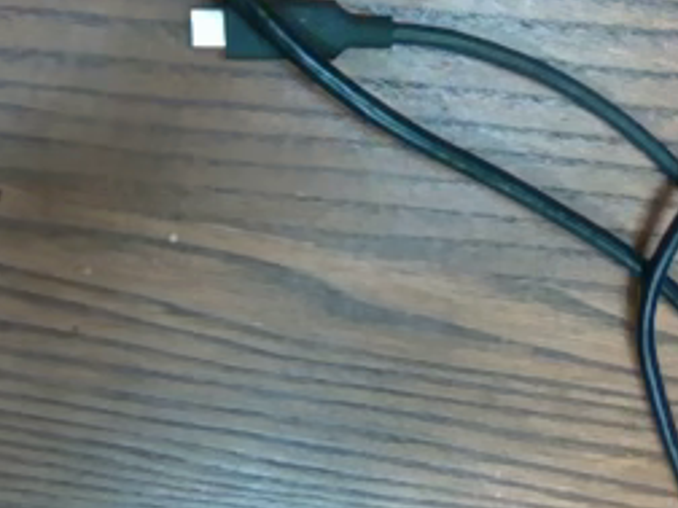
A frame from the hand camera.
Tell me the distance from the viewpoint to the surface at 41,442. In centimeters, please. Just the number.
20.5
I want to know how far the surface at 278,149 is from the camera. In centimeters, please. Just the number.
19.5
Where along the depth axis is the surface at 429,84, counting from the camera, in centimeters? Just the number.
19.4
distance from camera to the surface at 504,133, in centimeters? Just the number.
19.7
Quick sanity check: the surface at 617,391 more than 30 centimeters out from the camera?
no
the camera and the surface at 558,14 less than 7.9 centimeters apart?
no
